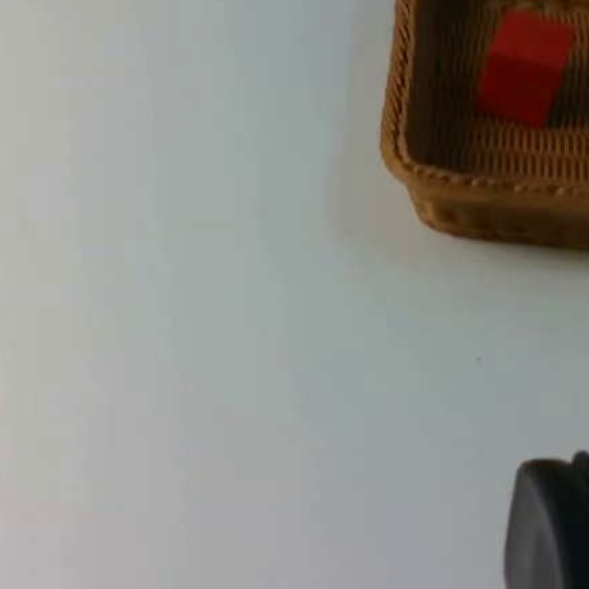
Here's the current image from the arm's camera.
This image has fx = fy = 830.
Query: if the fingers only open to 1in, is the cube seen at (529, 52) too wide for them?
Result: Yes.
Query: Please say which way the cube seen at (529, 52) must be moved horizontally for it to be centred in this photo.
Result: Left.
